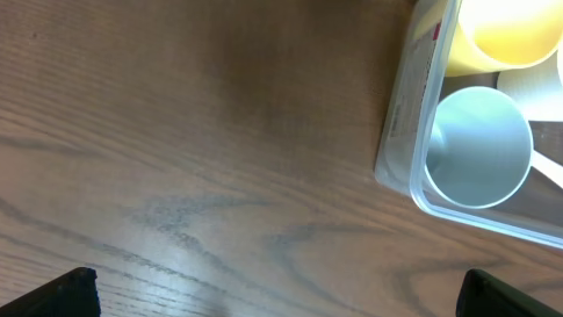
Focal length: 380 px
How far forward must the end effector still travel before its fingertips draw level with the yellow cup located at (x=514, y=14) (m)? Around 0.207 meters
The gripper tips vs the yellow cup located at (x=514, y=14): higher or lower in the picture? Lower
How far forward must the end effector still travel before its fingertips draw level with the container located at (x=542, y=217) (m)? Around 0.206 meters
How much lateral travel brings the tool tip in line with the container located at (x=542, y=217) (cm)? 24.1 centimeters to the right
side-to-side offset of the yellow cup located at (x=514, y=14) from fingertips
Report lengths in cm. 16.8 centimeters to the right
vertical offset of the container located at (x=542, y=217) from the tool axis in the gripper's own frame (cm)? 12.4 centimeters down
